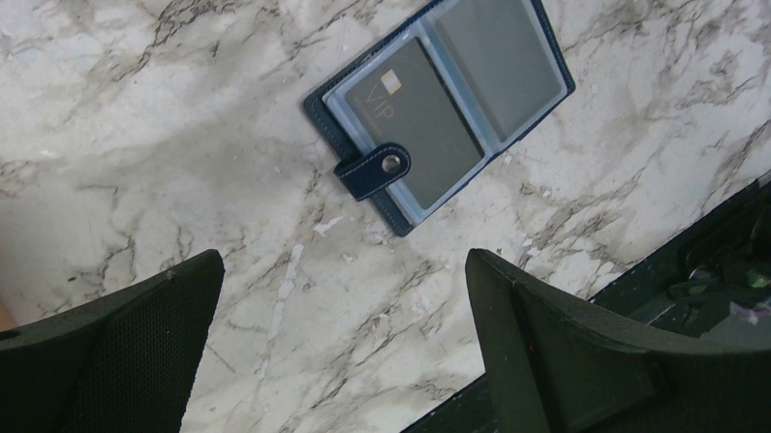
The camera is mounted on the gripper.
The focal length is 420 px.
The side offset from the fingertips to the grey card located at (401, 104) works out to 2.9 centimetres right.
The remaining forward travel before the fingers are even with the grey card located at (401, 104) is 11.1 centimetres.
